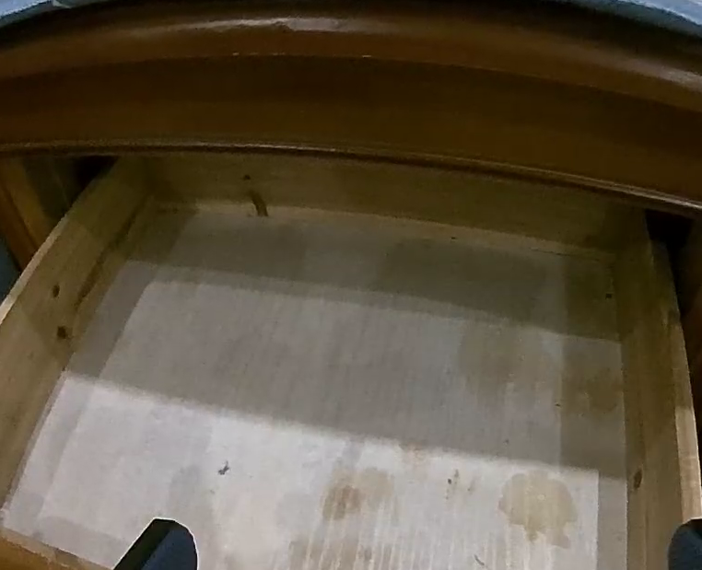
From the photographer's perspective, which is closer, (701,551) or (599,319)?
(701,551)

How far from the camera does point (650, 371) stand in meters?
0.256

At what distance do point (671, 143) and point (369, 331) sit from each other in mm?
207

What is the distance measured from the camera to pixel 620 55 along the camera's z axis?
0.447 ft

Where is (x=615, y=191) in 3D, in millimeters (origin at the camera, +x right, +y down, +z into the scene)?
(102, -39, 203)

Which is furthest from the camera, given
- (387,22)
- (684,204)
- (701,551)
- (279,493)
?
(279,493)

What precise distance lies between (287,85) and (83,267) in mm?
217

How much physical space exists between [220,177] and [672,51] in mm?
323

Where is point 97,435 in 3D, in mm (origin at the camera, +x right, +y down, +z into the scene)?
(-152, 82, 303)

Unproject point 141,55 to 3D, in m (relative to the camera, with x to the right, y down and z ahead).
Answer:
(-0.073, -0.079, 0.174)

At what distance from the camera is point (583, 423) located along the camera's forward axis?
0.285 meters

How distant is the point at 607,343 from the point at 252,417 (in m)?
0.214

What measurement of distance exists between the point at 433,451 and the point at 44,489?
22.5 centimetres

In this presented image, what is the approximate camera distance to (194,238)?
407 millimetres

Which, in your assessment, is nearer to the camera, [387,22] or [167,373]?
[387,22]

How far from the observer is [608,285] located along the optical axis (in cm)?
35.0

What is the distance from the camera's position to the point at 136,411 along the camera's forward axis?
1.028ft

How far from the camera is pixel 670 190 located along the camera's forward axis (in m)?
0.195

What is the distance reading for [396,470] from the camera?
0.910ft

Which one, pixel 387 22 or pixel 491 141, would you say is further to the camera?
pixel 491 141

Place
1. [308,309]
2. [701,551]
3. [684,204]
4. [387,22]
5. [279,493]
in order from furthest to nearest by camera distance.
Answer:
1. [308,309]
2. [279,493]
3. [684,204]
4. [387,22]
5. [701,551]

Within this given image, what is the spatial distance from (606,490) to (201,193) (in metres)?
0.343

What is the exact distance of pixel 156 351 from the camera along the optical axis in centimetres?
34.1
